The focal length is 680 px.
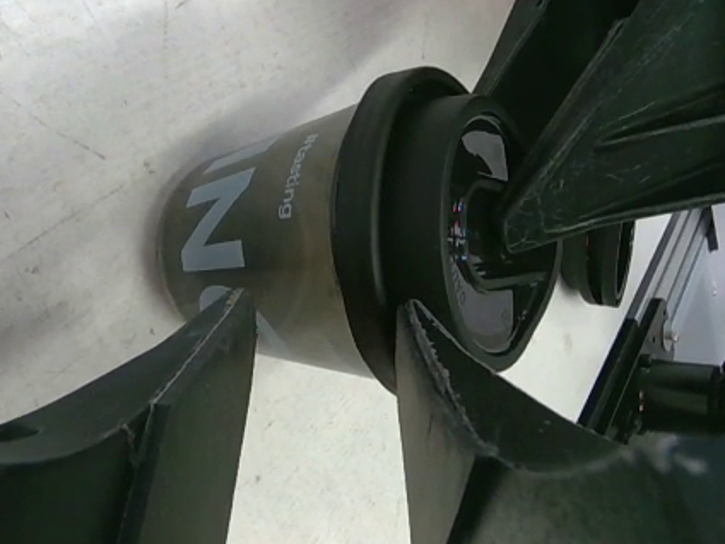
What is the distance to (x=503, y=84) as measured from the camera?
20.5cm

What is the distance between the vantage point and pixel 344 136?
15.5 centimetres

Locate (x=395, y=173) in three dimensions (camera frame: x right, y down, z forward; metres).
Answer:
(0.007, -0.022, 0.149)

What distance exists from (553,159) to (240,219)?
83 millimetres

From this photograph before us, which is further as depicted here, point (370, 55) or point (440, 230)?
point (370, 55)

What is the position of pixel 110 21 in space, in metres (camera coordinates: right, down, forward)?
(-0.079, -0.079, 0.204)

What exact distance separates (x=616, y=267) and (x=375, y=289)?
33.8cm

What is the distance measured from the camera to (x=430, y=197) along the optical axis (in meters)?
0.14

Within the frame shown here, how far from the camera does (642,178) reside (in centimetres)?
18.3

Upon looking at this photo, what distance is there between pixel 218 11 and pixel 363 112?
0.11m

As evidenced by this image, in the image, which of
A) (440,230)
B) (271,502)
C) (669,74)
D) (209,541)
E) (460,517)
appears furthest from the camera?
(271,502)

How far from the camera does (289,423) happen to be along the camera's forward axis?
0.880 ft

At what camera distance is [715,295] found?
2.668ft

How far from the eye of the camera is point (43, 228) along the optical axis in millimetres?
190

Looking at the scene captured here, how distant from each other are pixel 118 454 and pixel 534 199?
134 mm

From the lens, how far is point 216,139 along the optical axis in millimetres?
238

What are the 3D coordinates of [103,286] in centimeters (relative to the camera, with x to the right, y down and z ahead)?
(-8.0, 0.4, 20.5)

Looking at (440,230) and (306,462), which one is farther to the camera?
(306,462)

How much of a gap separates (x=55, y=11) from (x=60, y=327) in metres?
0.09

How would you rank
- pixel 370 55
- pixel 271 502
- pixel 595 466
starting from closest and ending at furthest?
1. pixel 595 466
2. pixel 271 502
3. pixel 370 55

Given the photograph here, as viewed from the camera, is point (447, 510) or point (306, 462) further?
point (306, 462)

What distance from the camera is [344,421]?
11.55 inches

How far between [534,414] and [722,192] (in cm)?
12.6
